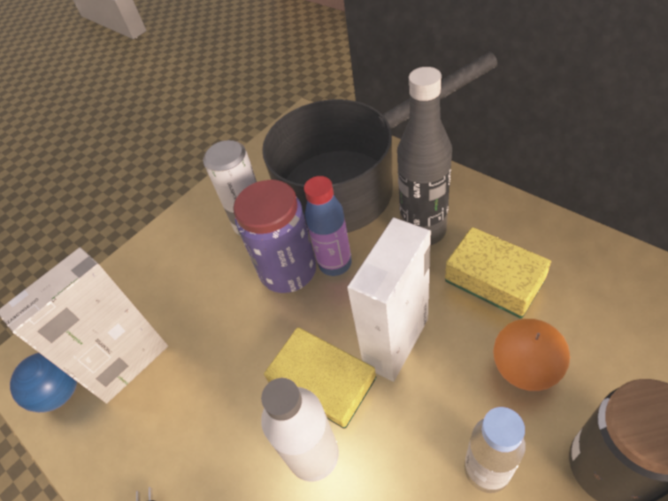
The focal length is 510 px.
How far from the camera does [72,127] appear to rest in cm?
216.8

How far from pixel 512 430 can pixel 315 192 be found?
0.295m

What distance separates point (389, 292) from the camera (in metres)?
0.428

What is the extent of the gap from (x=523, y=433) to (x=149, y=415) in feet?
1.293

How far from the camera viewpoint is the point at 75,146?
2.085 meters

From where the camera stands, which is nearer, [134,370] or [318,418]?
[318,418]

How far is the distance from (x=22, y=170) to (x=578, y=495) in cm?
222.4

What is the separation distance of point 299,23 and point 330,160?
193.0cm

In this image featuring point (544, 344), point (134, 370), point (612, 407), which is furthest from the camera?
point (134, 370)

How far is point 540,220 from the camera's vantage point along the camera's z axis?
2.152ft

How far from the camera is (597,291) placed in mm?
585

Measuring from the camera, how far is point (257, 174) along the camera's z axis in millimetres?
778

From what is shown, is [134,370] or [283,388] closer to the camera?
[283,388]

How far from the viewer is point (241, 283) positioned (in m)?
0.658

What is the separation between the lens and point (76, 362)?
516 mm

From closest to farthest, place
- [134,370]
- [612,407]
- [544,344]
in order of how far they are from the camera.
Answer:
[612,407], [544,344], [134,370]

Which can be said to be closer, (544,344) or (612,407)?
(612,407)

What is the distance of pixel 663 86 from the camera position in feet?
2.050

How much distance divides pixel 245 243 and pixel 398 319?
0.664ft

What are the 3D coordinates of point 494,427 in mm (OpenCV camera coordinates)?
(122, 135, 392)

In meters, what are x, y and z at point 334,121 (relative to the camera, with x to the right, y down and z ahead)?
(0.001, -0.187, 0.737)

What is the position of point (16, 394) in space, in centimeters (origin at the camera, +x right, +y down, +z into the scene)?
(-33.9, 15.3, 54.0)

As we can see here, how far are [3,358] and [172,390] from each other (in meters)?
0.241
